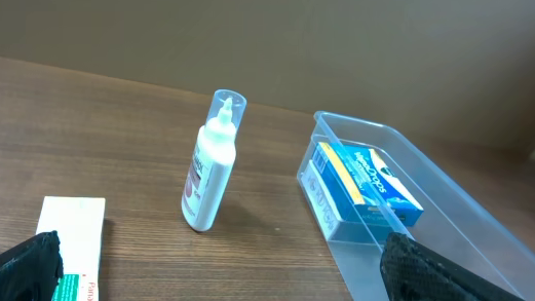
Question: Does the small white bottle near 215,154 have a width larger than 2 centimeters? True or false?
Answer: True

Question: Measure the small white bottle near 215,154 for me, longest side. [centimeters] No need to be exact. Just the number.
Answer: 14

